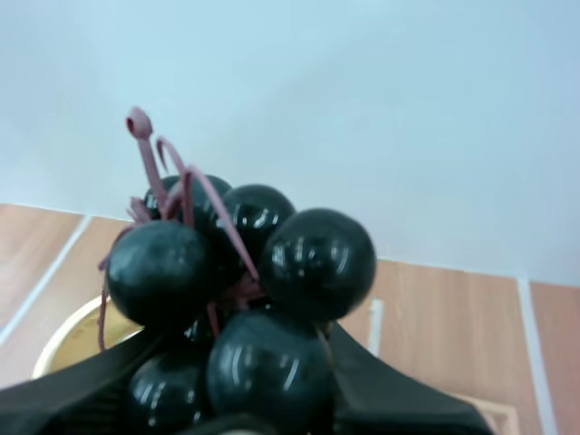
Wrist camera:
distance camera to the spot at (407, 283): 43.6 centimetres.
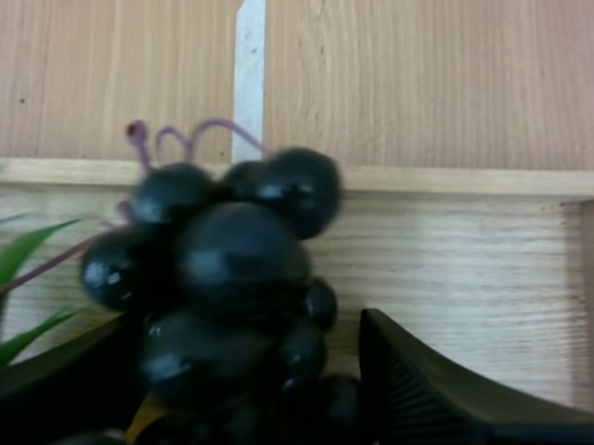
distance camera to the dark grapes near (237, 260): 7.8 centimetres.
